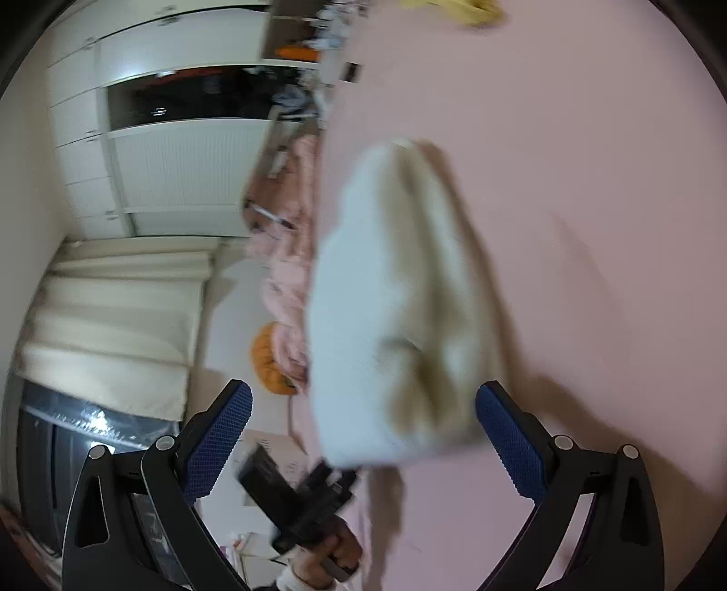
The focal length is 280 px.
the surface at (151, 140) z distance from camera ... 107 centimetres
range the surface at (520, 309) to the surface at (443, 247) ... 6 centimetres
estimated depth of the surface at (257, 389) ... 139 centimetres
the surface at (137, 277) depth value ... 144 centimetres
